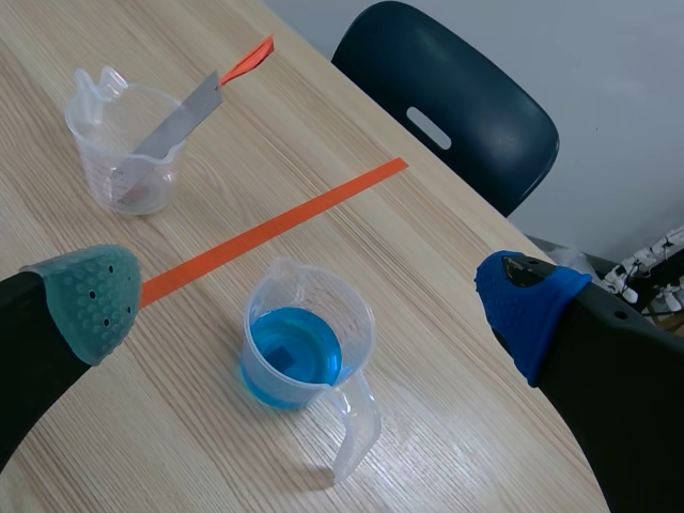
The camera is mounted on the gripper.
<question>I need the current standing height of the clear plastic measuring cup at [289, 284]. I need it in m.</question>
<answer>about 0.086 m</answer>
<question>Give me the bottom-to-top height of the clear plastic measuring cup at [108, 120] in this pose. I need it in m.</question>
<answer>about 0.089 m</answer>
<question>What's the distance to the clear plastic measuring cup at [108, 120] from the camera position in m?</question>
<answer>about 0.367 m</answer>
